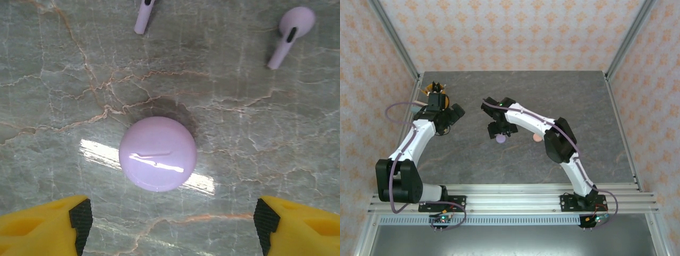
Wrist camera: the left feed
The range from the camera to the round lilac charging case at (158,154) is 12.3 centimetres.
As for pixel (238,247) and pixel (137,50), the farther away is pixel (238,247).
In this image, the depth of pixel (128,43) is roughly 12.3 centimetres.
